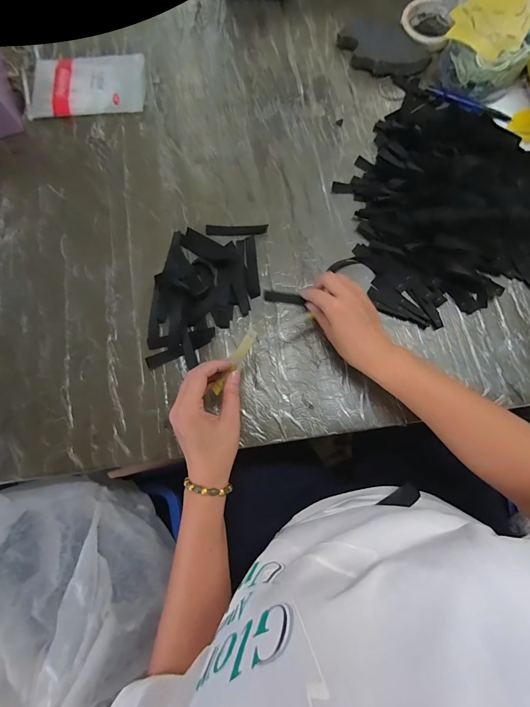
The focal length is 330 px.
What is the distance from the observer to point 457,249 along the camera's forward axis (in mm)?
430

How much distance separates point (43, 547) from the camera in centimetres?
41.0

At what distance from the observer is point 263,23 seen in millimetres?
575

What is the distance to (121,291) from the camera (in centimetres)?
46.1

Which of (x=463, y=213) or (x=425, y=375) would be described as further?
(x=463, y=213)

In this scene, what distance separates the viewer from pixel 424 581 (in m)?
0.198

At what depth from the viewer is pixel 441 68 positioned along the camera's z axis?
0.519 m

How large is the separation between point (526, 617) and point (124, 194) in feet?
1.990

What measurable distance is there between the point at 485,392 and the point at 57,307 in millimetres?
583

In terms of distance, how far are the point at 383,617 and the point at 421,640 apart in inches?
0.84

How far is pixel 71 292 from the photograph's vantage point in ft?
1.509

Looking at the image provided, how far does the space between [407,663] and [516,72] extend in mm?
731

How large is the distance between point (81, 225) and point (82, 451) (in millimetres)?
323

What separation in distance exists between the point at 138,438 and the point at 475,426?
38.6 centimetres

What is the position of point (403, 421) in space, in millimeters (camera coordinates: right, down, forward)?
(172, 85, 405)

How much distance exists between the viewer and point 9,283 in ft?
1.526

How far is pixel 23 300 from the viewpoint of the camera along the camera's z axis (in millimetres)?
462

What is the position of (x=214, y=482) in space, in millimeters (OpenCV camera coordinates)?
(-52, 131, 330)

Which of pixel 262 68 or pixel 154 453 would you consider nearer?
pixel 154 453

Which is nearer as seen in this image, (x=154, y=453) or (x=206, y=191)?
(x=154, y=453)

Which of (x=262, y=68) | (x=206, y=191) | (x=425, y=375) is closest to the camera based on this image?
(x=425, y=375)

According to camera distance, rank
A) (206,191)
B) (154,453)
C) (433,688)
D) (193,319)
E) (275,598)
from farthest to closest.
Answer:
(206,191) > (193,319) > (154,453) > (275,598) > (433,688)

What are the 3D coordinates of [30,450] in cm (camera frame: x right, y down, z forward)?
(-29.4, 12.2, 40.9)
